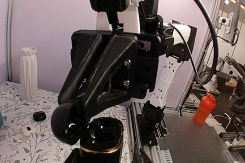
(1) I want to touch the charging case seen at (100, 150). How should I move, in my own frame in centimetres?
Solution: 0.4 left, 2.5 up and 1.6 back
